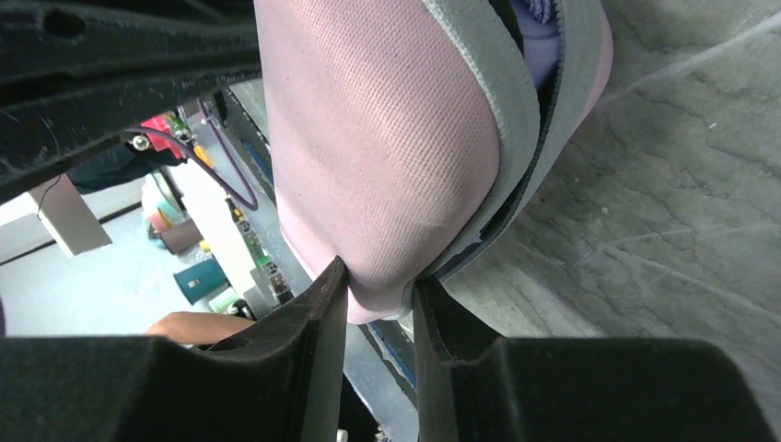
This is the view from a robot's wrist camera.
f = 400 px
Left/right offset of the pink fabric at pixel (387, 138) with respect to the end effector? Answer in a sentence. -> The lateral move that lines the hand up with the pink fabric at pixel (387, 138) is 0.4 cm right.
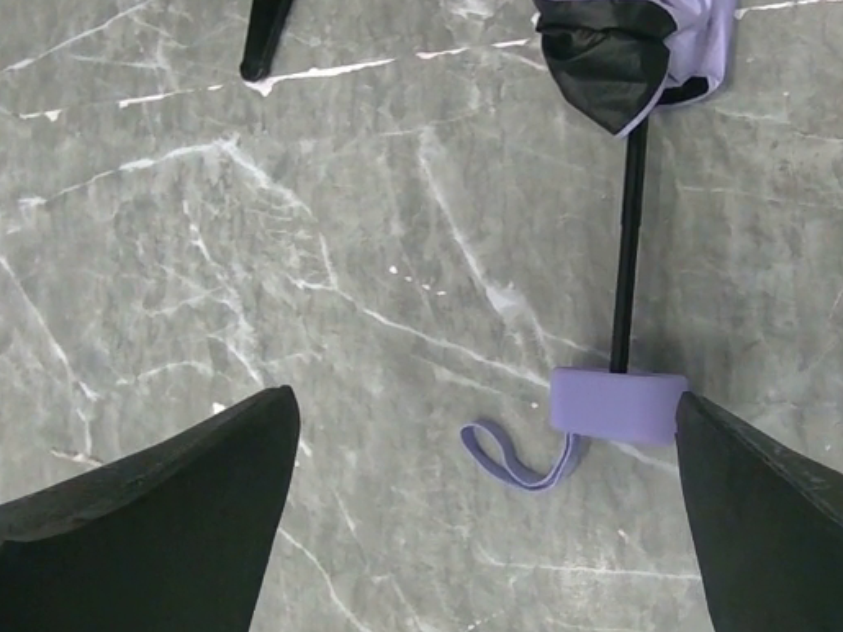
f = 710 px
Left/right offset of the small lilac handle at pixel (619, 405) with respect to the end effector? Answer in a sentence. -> The lateral move that lines the hand up with the small lilac handle at pixel (619, 405) is 4.3 cm right.
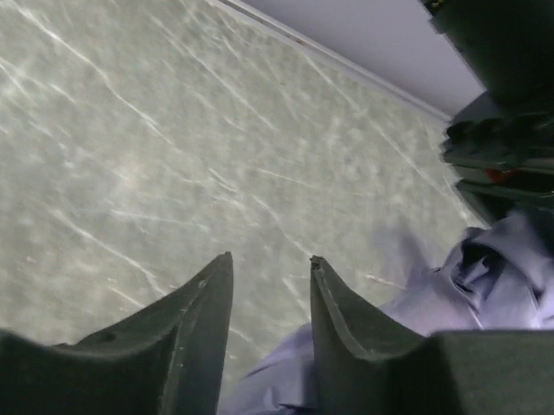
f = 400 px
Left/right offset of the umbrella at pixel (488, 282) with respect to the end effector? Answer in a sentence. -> The lateral move that lines the hand up with the umbrella at pixel (488, 282) is 7.8 cm right.
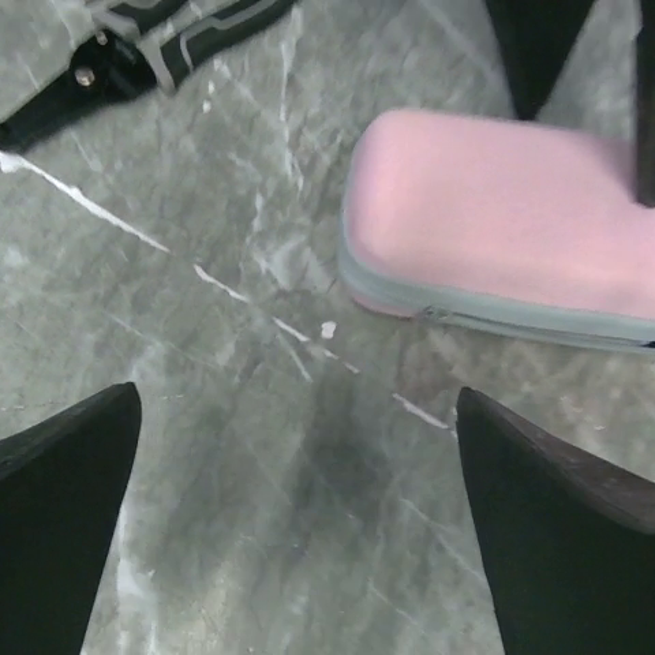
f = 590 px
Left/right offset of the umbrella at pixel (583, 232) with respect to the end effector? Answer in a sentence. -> The lateral move that lines the hand up with the umbrella at pixel (583, 232) is 9.6 cm right.
